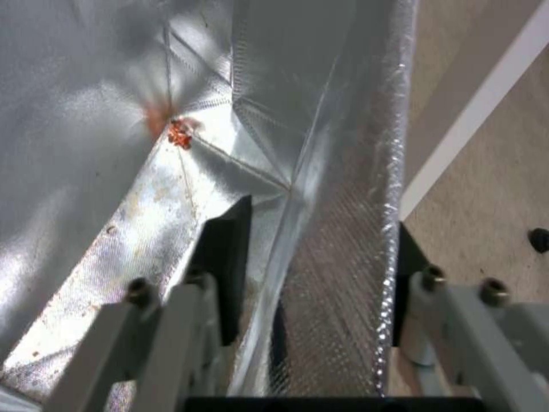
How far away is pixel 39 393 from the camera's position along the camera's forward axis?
9.38 inches

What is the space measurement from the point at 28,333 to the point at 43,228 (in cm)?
8.1

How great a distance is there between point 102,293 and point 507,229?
0.54 metres

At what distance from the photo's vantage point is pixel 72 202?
0.997 feet

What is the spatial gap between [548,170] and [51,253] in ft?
2.45

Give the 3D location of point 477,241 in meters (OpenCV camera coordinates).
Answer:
(0.293, 0.035, 0.397)

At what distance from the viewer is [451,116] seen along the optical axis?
257 mm

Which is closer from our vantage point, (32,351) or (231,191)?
(32,351)

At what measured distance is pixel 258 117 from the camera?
318 millimetres

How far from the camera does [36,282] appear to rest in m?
0.27

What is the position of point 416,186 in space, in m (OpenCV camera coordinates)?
(0.156, -0.018, 0.305)

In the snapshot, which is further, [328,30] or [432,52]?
[432,52]

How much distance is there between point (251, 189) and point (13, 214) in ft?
0.82

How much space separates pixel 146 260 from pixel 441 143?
0.31m

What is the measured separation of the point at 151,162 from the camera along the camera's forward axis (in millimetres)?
348

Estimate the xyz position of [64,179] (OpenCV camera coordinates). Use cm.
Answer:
(-23.8, -2.5, 31.1)

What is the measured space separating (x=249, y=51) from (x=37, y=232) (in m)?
0.26

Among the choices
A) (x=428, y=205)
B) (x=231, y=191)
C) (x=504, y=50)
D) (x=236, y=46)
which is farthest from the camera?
(x=428, y=205)

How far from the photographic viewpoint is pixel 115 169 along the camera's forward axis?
1.086 ft

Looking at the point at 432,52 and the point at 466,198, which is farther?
the point at 432,52

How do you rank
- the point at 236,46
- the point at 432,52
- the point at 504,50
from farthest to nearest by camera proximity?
the point at 432,52, the point at 236,46, the point at 504,50

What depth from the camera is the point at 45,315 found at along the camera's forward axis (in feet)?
0.85

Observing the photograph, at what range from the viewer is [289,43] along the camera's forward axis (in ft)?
0.80
